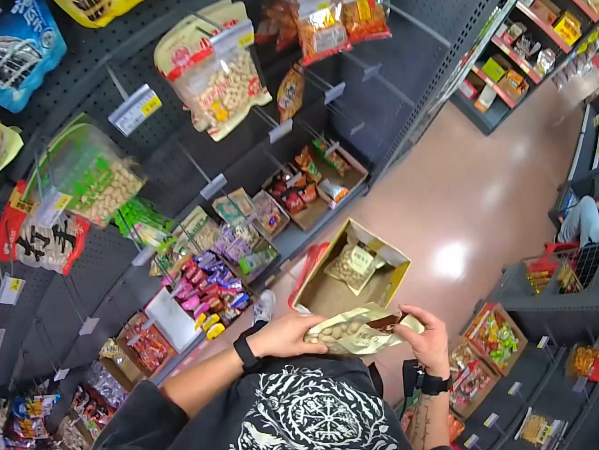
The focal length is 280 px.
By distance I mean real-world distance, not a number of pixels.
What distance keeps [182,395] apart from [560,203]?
101.30 inches

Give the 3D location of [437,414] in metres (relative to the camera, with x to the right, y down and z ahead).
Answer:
(0.229, 0.322, 0.344)

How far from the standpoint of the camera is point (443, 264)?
154.9 cm

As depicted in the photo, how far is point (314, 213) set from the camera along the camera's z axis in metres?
1.345

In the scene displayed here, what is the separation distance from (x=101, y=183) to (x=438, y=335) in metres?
0.672

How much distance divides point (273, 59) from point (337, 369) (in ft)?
2.307

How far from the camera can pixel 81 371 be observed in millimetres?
949

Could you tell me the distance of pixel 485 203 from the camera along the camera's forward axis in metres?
1.816

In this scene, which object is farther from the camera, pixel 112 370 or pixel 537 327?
pixel 112 370

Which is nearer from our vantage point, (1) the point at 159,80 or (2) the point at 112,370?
(1) the point at 159,80

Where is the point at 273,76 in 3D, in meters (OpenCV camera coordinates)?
(-0.074, -0.385, 0.642)

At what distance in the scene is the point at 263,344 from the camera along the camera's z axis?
0.416 meters

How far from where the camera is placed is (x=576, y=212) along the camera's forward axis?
3.861 feet

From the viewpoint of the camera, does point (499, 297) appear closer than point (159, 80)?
No

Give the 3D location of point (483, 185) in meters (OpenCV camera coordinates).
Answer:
(1.396, -0.327, 1.764)

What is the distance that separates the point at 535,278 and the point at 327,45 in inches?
65.67

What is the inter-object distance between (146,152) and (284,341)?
54.9 cm

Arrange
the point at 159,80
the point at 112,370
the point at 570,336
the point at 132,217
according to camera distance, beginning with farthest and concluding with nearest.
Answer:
the point at 112,370, the point at 570,336, the point at 132,217, the point at 159,80

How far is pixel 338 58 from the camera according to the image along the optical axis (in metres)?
0.947

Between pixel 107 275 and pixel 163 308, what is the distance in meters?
0.538

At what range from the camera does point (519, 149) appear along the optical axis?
156.0cm

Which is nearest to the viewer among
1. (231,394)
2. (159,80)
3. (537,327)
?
(231,394)

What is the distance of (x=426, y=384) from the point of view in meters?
0.389
